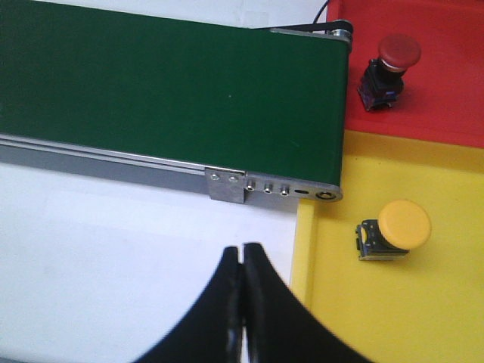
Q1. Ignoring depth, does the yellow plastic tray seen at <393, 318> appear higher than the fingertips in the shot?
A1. Nope

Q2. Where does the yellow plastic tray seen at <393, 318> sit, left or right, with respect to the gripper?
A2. right

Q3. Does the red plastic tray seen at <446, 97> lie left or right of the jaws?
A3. right

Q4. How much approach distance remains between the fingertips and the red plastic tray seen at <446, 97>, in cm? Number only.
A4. 31.8

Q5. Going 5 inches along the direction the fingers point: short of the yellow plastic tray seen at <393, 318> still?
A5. Yep

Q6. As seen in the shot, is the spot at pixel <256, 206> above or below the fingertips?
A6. Above

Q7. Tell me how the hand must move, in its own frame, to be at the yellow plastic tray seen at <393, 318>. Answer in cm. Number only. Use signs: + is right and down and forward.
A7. 12.7, 15.9, 16.0

